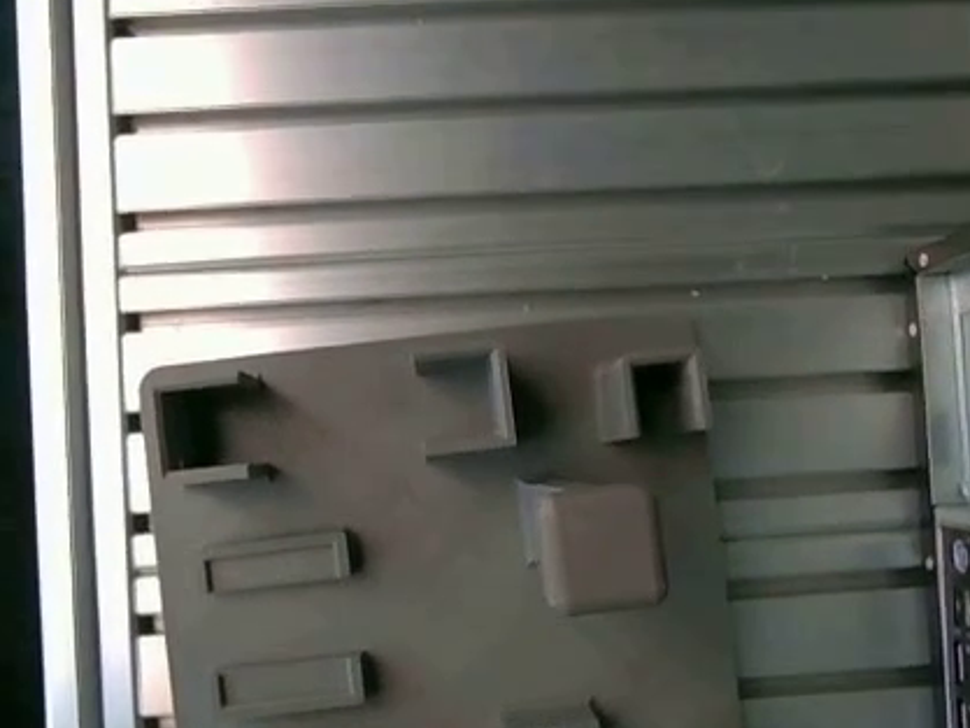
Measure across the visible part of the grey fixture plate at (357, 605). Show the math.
Actual size ≈ 21.6 cm
Edge pixels: (169, 644), (724, 589)
Size in pixels = √((724 − 169)² + (644 − 589)²) = 558 px
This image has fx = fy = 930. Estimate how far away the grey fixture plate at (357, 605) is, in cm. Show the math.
Depth = focal length × actual size ÷ size in pixels = 930 × 21.6 ÷ 558 = 36.0 cm
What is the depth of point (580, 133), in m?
0.369
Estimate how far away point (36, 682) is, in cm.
115.0
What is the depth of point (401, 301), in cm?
36.5
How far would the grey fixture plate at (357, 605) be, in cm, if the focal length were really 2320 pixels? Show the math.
Depth = focal length × actual size ÷ size in pixels = 2320 × 21.6 ÷ 558 = 89.8 cm
